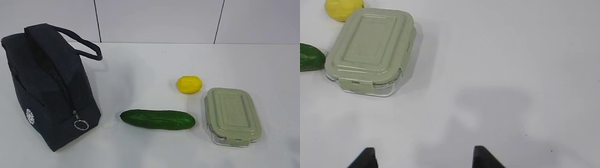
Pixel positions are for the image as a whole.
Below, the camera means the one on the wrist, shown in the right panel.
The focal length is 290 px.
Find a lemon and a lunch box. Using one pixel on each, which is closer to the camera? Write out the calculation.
Lemon: at (344, 6), depth ≈ 49.6 cm
Lunch box: at (370, 51), depth ≈ 40.3 cm
Depths: 40.3 < 49.6
Closer to the camera: lunch box
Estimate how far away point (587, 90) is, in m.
0.421
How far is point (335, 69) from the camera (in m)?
0.388
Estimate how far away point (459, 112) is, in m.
0.409
